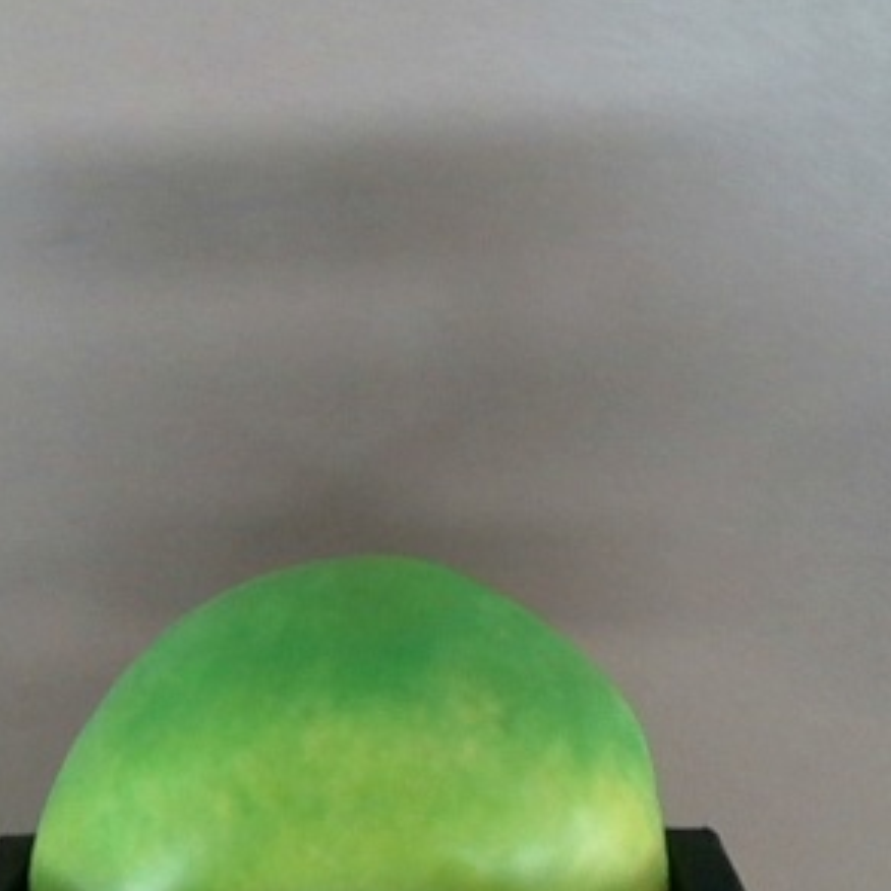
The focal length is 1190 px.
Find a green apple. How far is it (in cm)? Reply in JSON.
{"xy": [349, 880], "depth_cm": 12.2}
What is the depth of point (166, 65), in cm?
27.8
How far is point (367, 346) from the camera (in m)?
0.29
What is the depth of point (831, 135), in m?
0.26
